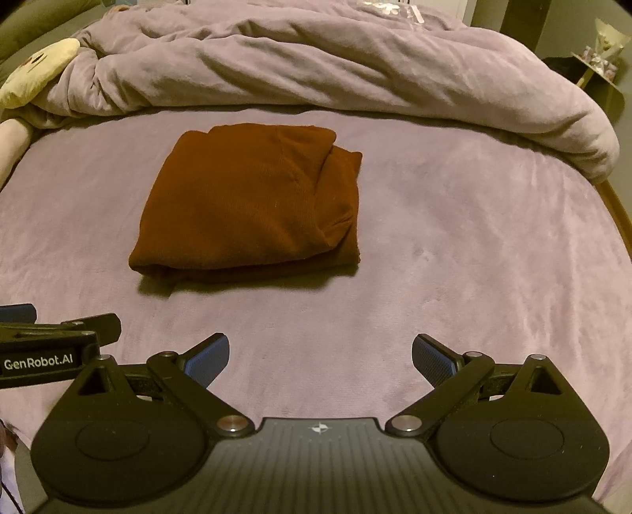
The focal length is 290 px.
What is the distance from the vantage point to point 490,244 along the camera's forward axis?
31.4 cm

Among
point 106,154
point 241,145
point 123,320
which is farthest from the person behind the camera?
point 106,154

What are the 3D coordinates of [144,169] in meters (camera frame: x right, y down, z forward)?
(-0.274, -0.153, 0.382)

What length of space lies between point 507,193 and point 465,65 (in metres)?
0.237

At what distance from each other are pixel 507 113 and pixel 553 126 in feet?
0.397

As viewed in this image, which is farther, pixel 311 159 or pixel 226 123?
pixel 226 123

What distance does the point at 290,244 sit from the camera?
0.830ft

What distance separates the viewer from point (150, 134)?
0.435 meters

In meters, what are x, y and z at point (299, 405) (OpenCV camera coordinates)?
(-0.017, 0.112, 0.221)

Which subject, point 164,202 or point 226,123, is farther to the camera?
point 226,123

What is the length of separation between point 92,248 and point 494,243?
0.514 meters

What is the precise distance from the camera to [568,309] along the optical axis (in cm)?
26.4

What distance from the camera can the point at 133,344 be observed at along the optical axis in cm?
24.4

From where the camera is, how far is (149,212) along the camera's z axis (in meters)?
0.268

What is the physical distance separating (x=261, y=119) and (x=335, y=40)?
0.197m

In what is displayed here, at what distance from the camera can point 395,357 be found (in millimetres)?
243

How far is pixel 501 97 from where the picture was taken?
387mm

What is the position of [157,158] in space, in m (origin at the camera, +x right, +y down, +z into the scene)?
(-0.260, -0.172, 0.395)

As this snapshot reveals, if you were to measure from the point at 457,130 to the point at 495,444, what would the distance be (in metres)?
0.527

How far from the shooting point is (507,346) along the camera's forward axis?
24.4 centimetres

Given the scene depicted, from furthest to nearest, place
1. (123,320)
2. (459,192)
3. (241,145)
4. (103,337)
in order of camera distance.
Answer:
(459,192) > (241,145) > (123,320) > (103,337)

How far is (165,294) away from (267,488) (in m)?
0.279

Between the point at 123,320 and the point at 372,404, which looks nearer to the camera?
the point at 372,404
